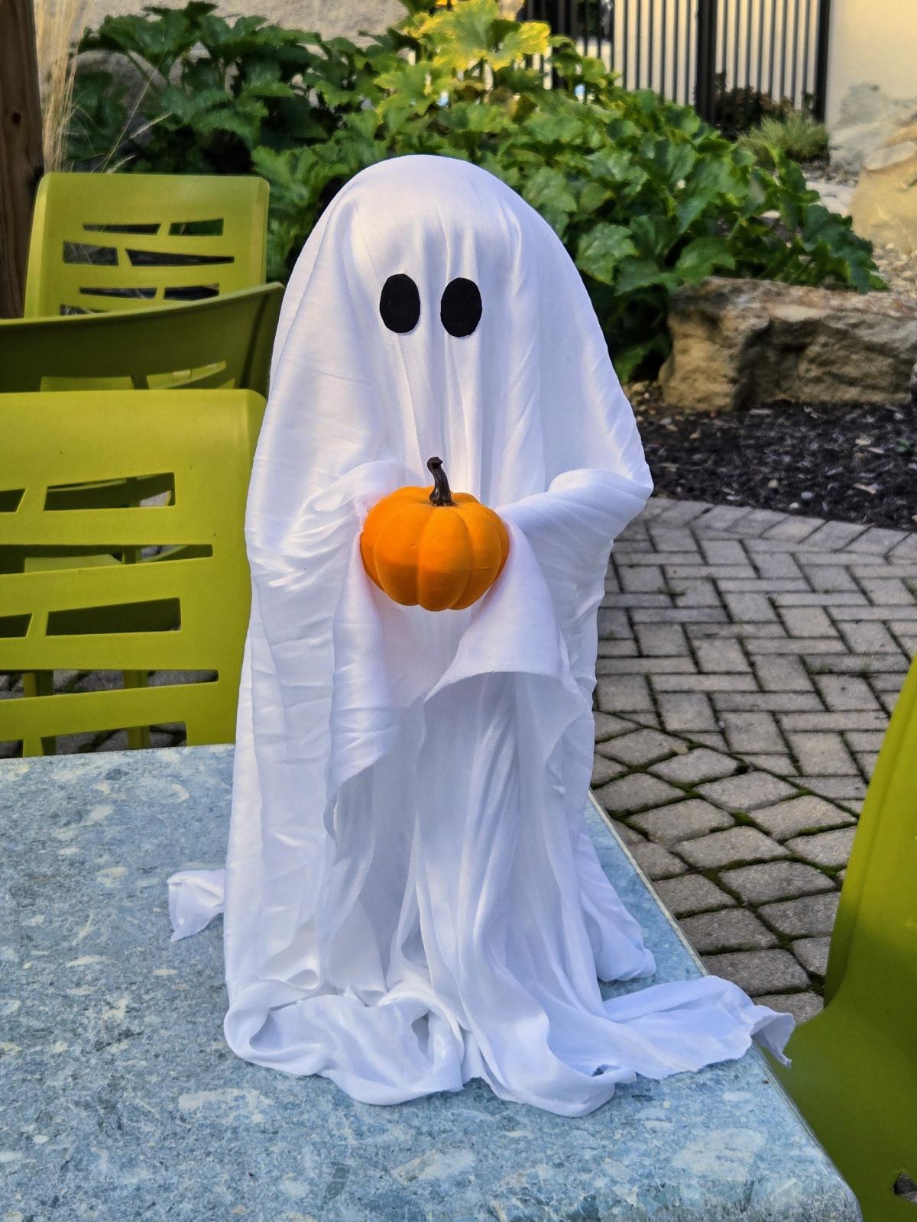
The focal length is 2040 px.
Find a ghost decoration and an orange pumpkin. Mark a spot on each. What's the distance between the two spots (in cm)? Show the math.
Ghost decoration: pixel (419, 706), depth ≈ 148.5 cm
Orange pumpkin: pixel (433, 545), depth ≈ 137.0 cm
Difference across the image ≈ 11.4 cm
Depth difference = 148.5 − 137.0 = 11.5 cm
Straight-line distance = √(difference across the image² + depth difference²) = √(11.4² + 11.5²) = 16.2 cm
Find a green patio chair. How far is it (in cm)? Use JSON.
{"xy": [144, 240], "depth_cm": 360.0}
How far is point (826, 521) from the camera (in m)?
4.519
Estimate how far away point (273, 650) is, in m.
1.502
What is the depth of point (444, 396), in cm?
150.8
